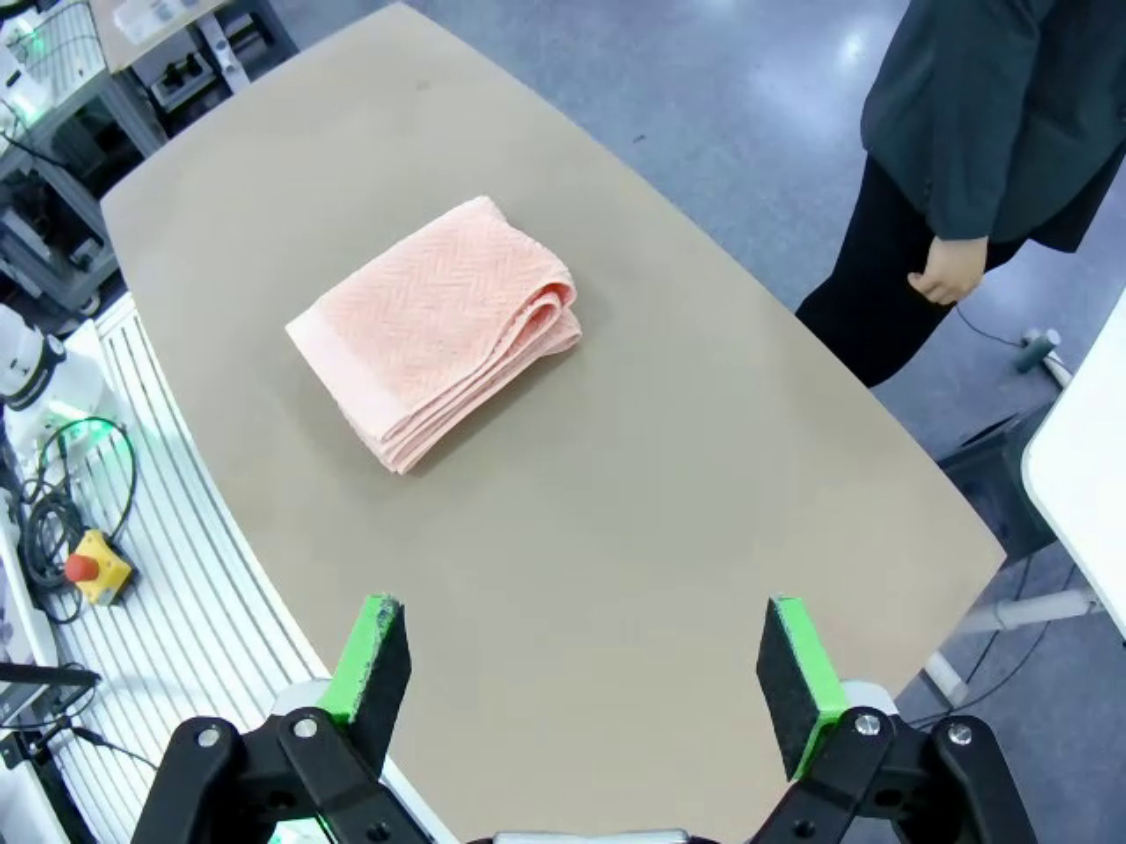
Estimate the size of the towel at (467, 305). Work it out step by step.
Actual span ≈ 24.5 cm
Edges: (338, 403), (543, 248)
Span in pixels = √((543 − 338)² + (403 − 248)²) = 257 px
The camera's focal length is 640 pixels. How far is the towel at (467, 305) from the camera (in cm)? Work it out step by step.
Distance from the camera = focal length × actual span / span in pixels = 640 × 24.5 / 257 = 61.0 cm
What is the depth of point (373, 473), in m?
0.613
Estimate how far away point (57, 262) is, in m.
1.600
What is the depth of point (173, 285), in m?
0.708
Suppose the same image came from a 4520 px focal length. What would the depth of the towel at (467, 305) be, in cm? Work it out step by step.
Distance from the camera = focal length × actual span / span in pixels = 4520 × 24.5 / 257 = 430.9 cm
